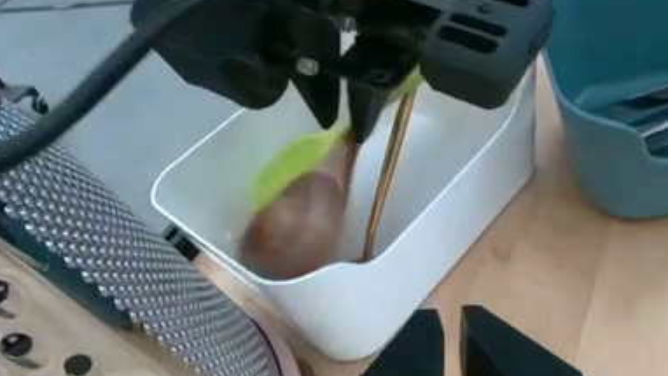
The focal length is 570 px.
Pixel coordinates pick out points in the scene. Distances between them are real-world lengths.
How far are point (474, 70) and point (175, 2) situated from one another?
0.327ft

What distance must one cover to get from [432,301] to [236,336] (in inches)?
4.22

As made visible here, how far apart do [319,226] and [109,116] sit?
258.3 cm

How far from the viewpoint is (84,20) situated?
12.203ft

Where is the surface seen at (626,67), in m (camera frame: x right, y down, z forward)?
(0.188, -0.078, 0.350)

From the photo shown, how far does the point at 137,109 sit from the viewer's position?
262.6cm

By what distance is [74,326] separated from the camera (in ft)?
0.547

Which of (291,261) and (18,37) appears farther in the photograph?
(18,37)

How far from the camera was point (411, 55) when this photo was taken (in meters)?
0.228

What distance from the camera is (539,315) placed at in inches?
10.51

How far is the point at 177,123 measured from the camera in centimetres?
240.3

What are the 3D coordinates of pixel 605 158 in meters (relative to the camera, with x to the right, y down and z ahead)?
(0.127, -0.014, 0.254)

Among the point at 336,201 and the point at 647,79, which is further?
the point at 647,79

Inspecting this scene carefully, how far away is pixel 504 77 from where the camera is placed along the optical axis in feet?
0.633

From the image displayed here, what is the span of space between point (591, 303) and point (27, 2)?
16.104ft

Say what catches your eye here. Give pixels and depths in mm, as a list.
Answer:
- white container [427,257]: 281 mm

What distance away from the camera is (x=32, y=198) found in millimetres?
168

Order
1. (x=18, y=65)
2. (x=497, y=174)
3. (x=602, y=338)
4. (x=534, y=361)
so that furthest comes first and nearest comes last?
(x=18, y=65)
(x=497, y=174)
(x=602, y=338)
(x=534, y=361)
